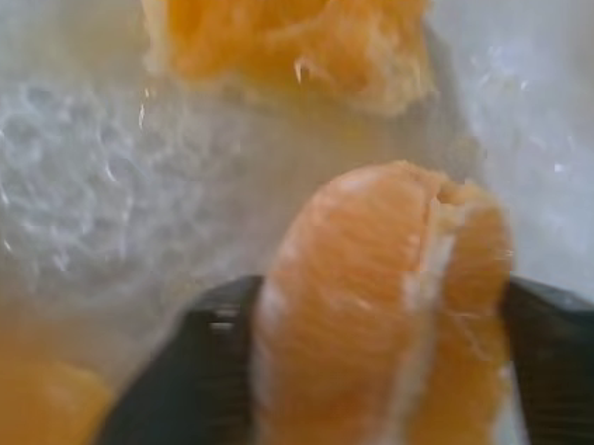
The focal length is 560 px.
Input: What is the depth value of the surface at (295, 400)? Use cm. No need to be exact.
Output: 9 cm
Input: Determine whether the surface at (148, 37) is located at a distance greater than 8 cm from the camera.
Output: Yes
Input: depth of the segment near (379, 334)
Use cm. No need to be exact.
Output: 9 cm
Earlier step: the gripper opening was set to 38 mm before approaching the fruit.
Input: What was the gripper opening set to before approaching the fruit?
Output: The gripper opening was set to 38 mm.
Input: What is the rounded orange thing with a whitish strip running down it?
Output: A peeled citrus segment
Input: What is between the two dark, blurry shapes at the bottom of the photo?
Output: A piece of peeled citrus fruit
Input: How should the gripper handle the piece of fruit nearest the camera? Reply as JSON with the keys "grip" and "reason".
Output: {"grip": "gentle, with light and even pressure", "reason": "the fruit is soft and could be crushed or leak juice"}
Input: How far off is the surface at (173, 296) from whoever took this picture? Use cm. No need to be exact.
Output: 11 cm
